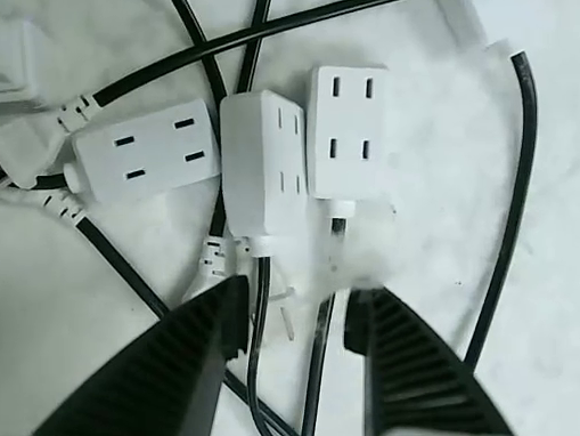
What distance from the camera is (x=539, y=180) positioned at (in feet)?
0.711

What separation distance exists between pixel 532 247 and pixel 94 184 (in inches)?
6.88

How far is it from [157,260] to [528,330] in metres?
0.155

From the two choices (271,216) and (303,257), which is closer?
(271,216)

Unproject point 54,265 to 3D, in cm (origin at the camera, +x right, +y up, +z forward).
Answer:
(-9.3, -1.9, 20.1)

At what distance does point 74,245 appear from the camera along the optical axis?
0.661 feet

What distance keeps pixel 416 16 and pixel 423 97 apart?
31 millimetres

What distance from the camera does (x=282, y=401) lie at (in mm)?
213

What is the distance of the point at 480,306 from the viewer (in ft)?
0.715

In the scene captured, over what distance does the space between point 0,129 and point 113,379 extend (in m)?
0.116

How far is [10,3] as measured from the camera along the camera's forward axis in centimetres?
19.5

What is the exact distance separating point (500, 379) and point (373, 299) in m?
0.127

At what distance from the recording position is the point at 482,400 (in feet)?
0.295

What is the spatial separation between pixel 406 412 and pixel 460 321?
14.0 cm

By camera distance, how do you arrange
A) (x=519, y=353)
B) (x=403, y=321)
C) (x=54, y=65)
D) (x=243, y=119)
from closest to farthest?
(x=403, y=321) → (x=243, y=119) → (x=54, y=65) → (x=519, y=353)

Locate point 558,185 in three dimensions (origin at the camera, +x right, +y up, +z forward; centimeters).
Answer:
(11.0, 1.3, 21.7)

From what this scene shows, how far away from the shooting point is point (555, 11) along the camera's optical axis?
8.38 inches

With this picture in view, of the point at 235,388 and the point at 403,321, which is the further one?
the point at 235,388

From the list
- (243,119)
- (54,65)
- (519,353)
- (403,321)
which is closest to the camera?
(403,321)

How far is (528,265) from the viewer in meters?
0.218

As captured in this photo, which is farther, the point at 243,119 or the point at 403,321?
the point at 243,119

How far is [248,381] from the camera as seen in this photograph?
0.678ft

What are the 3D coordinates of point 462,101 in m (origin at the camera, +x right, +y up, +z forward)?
(0.069, 0.047, 0.212)
